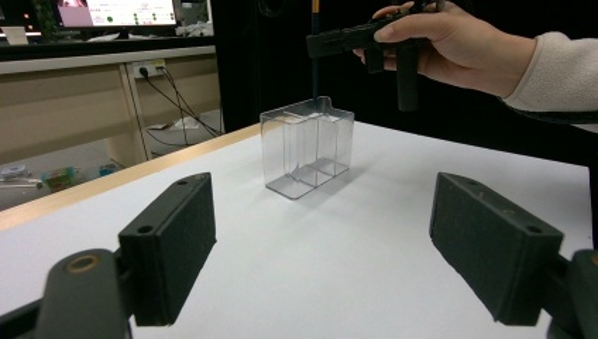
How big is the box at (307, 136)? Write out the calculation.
Physical size: about 12.6 cm
Edges: (305, 100), (311, 189)
Size in the image = sqrt((311 - 305)^2 + (189 - 100)^2) = 89 px
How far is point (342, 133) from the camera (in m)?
0.415
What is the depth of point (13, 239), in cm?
31.6
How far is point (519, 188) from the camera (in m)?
0.417
